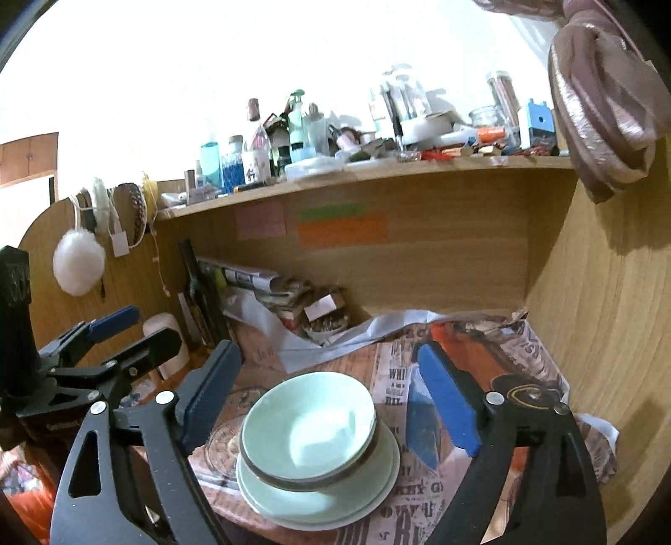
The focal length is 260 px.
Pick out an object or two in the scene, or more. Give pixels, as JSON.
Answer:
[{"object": "white pompom", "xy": [79, 263]}]

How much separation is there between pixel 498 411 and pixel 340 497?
0.23 meters

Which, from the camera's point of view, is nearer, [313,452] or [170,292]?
[313,452]

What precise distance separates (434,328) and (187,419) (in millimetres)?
573

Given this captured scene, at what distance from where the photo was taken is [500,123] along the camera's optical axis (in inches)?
11.26

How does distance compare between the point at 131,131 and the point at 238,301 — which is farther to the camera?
the point at 131,131

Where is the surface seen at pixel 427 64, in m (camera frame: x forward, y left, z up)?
(0.381, -0.212, 0.452)

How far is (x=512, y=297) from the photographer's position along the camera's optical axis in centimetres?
47.2

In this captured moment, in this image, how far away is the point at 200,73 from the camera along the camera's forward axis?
0.53 metres

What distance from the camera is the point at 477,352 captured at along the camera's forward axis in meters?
0.43

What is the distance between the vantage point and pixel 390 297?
1.894 feet

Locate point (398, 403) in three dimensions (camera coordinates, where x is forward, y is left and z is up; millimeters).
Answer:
(359, -109, -196)

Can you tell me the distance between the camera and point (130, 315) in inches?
7.26

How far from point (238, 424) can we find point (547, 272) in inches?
23.10

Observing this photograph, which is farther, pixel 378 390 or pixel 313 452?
pixel 378 390

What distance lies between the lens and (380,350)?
1.668 feet

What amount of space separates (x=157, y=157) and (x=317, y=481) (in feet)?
3.15

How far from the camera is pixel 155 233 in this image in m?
0.47
